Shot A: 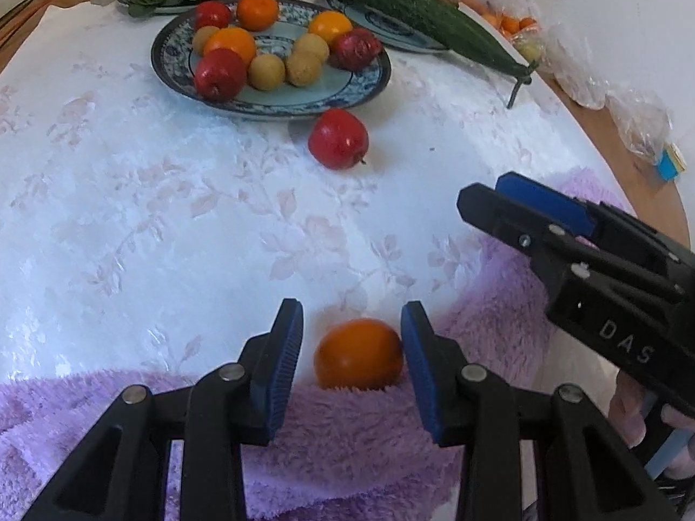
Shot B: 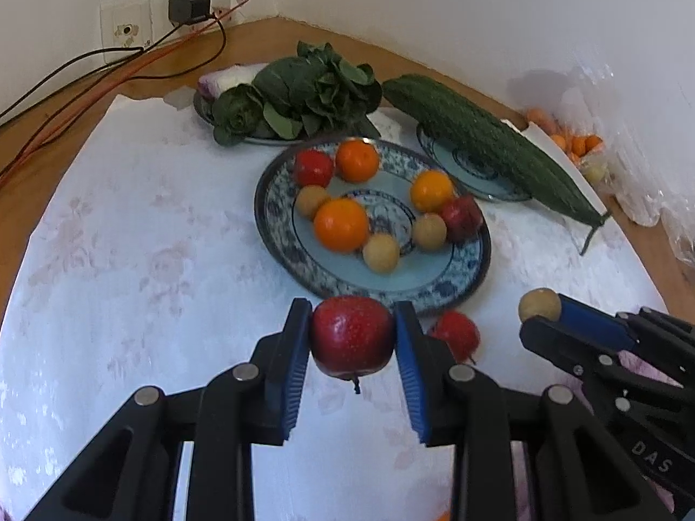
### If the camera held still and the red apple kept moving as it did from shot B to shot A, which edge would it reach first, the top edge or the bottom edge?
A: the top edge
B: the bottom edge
A

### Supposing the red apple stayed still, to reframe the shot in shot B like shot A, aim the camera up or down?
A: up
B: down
B

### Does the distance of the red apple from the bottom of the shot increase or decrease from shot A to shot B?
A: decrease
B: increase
A

